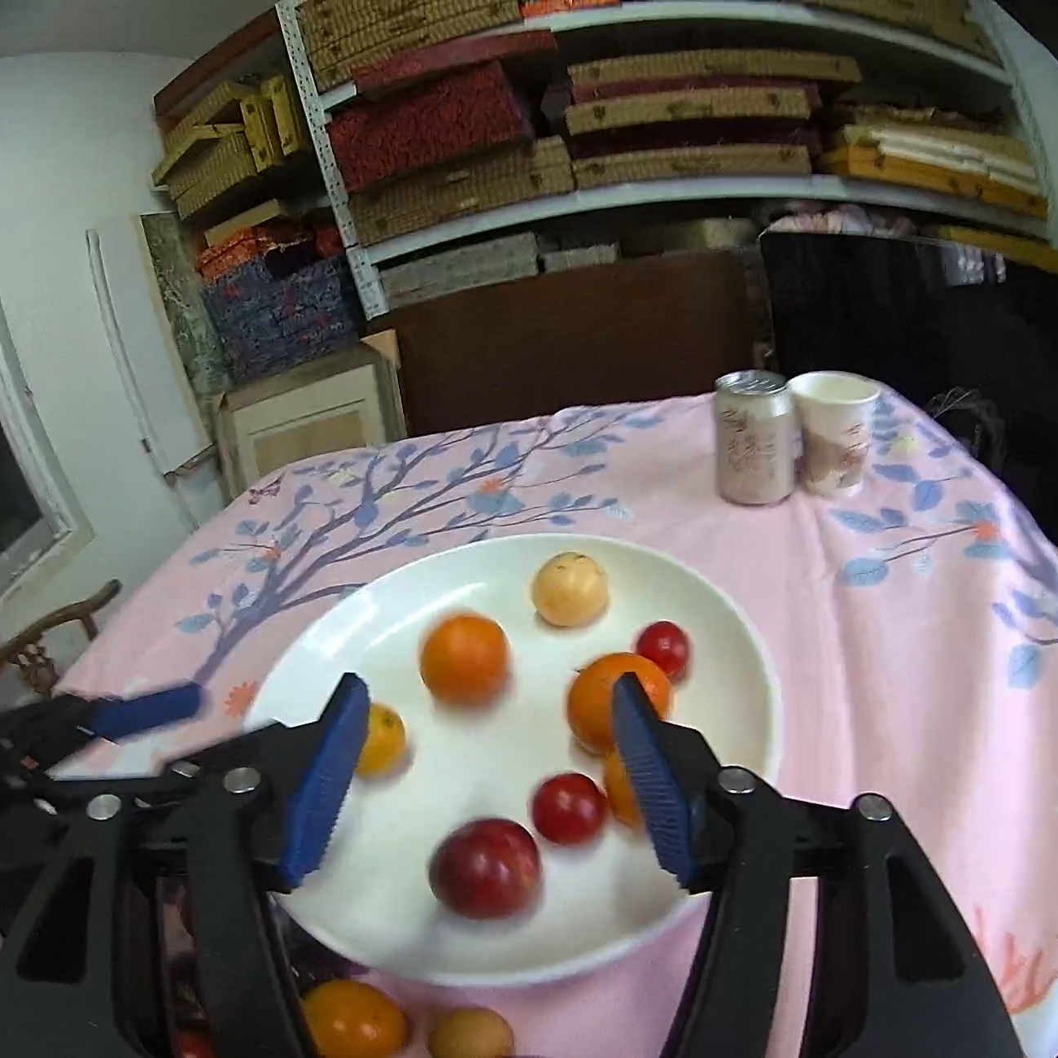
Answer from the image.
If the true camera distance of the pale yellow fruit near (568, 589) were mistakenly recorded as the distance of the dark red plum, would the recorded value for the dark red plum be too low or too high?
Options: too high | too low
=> too high
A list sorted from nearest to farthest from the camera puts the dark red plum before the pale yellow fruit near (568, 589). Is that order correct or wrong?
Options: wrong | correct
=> correct
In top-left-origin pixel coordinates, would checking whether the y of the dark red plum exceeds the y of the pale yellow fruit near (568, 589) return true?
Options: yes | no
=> yes
